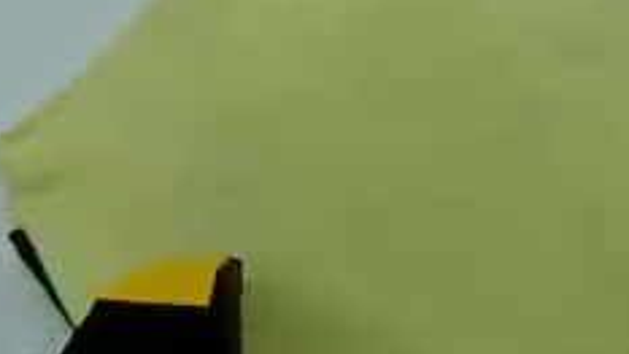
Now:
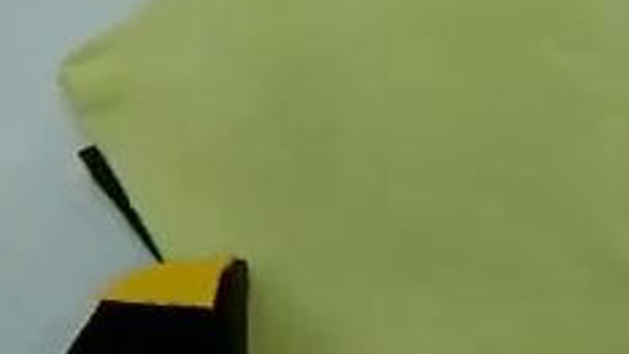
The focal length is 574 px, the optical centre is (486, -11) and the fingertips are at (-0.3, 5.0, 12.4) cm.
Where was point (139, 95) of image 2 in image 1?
[73, 170]
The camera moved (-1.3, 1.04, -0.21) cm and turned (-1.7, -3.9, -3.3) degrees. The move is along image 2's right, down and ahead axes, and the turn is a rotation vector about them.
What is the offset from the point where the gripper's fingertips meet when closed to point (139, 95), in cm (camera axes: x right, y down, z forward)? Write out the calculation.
Match in image 1: (73, 170)
Lens distortion: too large to triangulate
Depth by eye ≈ 15.3 cm
Right of the camera ≈ -10.8 cm
Down from the camera ≈ 3.3 cm
From the fingertips = (right, down, depth) - fingertips = (-10.8, 3.3, 15.3) - (-0.3, 5.0, 12.4) = (-10.5, -1.7, 2.9) cm
Would closing now pinch that exact spot? no
